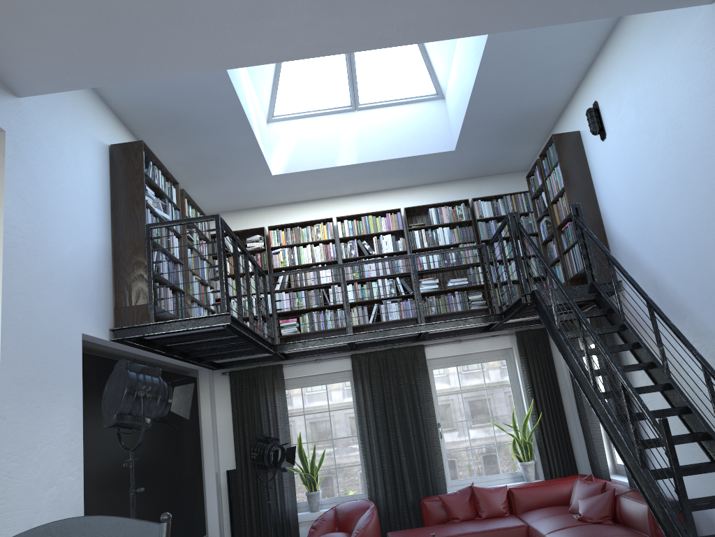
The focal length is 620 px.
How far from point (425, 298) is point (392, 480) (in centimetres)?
221

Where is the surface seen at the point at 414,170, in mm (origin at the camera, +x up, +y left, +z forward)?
(937, -728, 7912)

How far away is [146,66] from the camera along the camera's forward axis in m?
3.82

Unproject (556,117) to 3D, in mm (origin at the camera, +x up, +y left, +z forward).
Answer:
(1416, -2238, 6971)

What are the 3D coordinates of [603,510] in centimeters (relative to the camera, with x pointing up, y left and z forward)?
(-249, -229, 577)

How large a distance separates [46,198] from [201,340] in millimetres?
1906

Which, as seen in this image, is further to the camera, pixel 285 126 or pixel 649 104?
pixel 285 126

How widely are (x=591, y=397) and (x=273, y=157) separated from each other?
4531mm

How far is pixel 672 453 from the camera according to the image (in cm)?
355

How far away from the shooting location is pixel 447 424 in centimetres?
774

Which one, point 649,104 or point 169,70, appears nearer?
point 169,70

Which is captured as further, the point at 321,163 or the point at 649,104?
the point at 321,163

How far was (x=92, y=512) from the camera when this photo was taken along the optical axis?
442 cm

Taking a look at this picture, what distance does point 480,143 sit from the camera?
738cm

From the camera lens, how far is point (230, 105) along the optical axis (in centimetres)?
577

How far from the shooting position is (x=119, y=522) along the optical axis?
1127 mm

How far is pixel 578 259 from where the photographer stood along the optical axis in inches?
245

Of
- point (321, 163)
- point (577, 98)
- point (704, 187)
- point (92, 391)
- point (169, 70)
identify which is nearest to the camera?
point (169, 70)

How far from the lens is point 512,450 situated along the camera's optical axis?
752 centimetres

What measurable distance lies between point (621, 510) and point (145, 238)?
488 centimetres

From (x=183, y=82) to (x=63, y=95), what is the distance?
1.02 m

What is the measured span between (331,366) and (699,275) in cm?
455

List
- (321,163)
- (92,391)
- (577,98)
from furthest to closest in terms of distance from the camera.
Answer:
1. (321,163)
2. (577,98)
3. (92,391)
